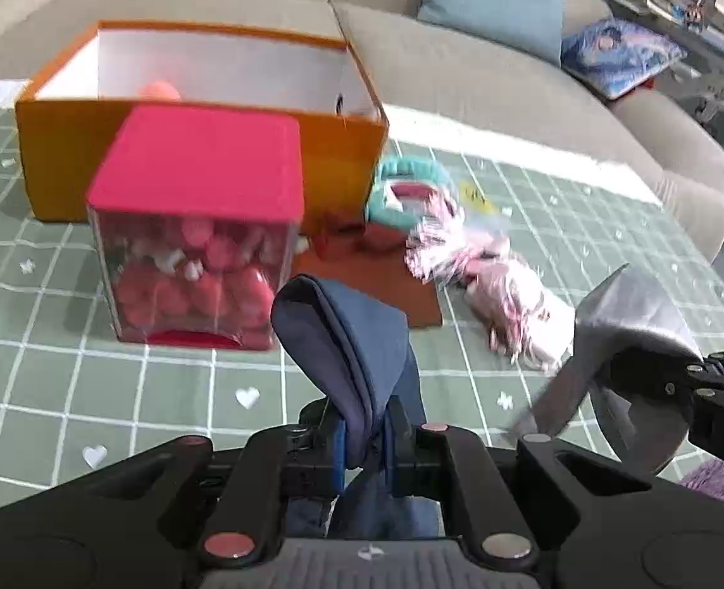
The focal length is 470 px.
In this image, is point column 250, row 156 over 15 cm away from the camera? yes
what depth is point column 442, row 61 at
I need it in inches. 31.7 in
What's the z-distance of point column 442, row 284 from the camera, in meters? 0.382 m
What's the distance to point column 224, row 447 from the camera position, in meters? 0.259 m
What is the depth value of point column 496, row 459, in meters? 0.093 m
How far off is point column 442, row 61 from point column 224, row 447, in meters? 0.794 m
